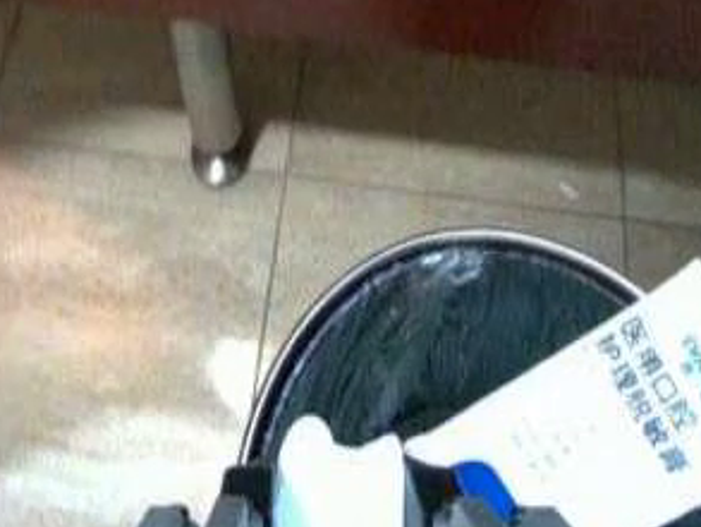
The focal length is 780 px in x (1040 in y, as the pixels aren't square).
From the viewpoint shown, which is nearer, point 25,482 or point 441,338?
point 441,338

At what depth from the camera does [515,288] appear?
0.391 metres

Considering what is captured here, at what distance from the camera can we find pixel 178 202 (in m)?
0.692

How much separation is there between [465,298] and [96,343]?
0.367 meters

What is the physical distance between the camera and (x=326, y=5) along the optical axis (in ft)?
1.649

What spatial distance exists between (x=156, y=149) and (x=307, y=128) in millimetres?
141

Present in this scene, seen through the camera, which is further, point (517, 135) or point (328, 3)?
point (517, 135)

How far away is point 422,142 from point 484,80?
0.081 metres

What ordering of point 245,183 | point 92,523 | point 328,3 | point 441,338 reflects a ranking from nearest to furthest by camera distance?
point 441,338 → point 328,3 → point 92,523 → point 245,183

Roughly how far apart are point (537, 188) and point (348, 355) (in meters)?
0.354

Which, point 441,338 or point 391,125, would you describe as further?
point 391,125

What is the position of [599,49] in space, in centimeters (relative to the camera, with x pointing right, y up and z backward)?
(15.6, 10.2, -50.0)

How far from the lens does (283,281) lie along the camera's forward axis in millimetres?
667

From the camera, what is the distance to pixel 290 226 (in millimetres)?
685

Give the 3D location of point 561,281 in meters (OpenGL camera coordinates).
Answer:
(0.100, -0.006, -0.382)

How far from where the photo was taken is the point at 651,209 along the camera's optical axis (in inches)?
27.34

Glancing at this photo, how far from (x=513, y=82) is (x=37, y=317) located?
460mm

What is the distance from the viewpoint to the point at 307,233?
0.682 metres

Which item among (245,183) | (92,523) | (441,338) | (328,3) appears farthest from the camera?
(245,183)

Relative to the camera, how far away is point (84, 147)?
71.1 cm

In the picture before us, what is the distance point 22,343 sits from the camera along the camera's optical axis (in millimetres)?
643

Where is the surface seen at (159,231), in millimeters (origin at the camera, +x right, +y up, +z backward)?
(-171, 21, -681)

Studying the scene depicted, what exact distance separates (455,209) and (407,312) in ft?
0.999
